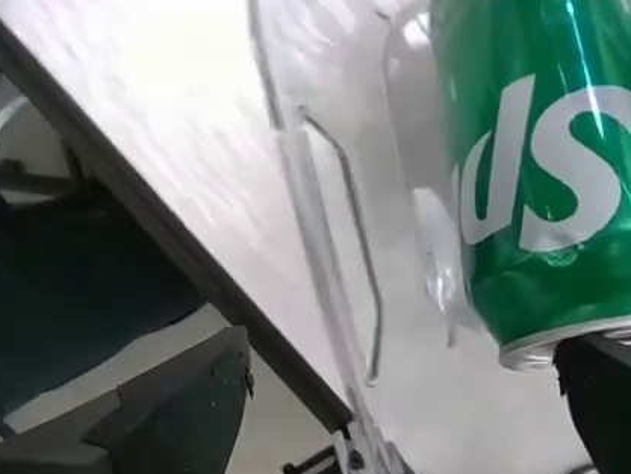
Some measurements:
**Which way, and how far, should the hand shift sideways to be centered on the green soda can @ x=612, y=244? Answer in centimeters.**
Right by 3.8 centimeters.

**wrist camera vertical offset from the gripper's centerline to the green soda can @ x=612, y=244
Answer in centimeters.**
Up by 2.5 centimeters.

